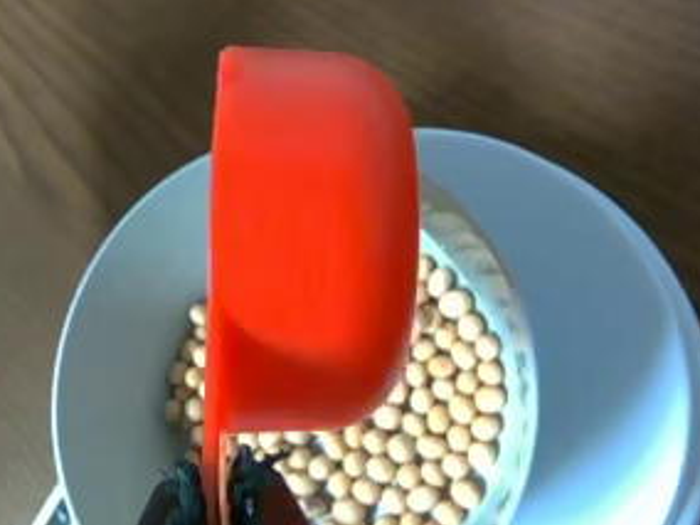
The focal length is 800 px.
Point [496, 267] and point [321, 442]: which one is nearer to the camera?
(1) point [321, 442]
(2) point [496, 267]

2

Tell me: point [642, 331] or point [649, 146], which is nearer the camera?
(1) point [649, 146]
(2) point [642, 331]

2

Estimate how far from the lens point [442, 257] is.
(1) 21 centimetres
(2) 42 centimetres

1

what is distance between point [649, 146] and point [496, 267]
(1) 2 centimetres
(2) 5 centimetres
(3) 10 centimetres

3

